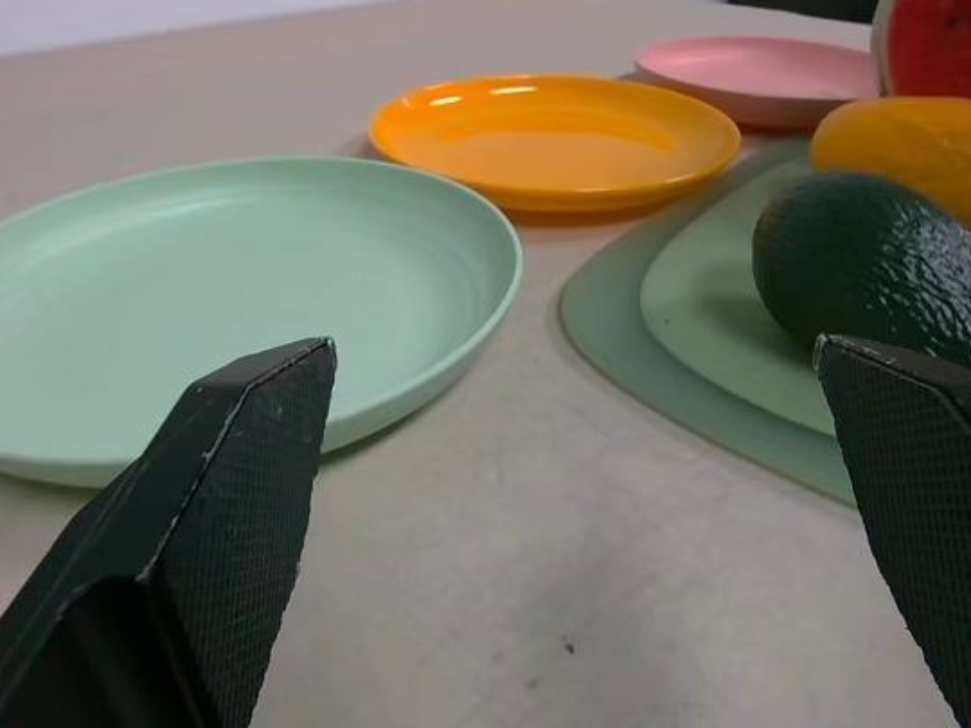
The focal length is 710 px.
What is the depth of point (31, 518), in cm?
16.1
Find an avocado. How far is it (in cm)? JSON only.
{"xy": [858, 256], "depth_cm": 18.0}
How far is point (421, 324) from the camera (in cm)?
22.8
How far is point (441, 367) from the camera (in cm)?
18.0
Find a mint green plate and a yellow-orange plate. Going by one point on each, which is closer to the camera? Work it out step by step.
Mint green plate: pixel (99, 301), depth ≈ 23.7 cm
Yellow-orange plate: pixel (603, 135), depth ≈ 38.8 cm
Compare the depths: 23.7 < 38.8
Answer: mint green plate
